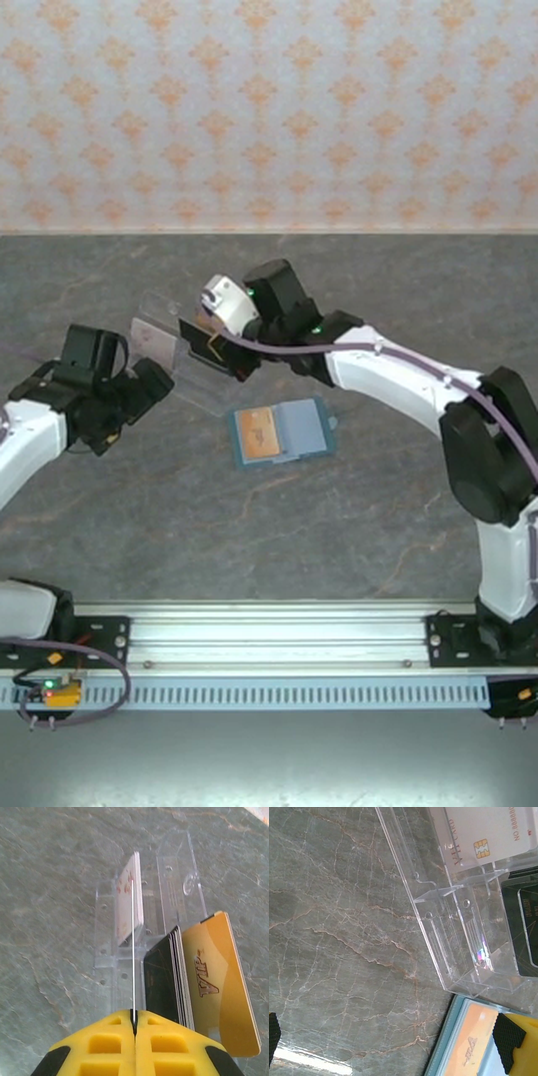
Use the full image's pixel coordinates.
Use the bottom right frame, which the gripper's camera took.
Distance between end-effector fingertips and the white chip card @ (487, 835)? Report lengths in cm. Approximately 13.6 centimeters.
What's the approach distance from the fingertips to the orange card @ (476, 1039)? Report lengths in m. Approximately 0.102 meters.
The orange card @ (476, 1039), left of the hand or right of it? Right.
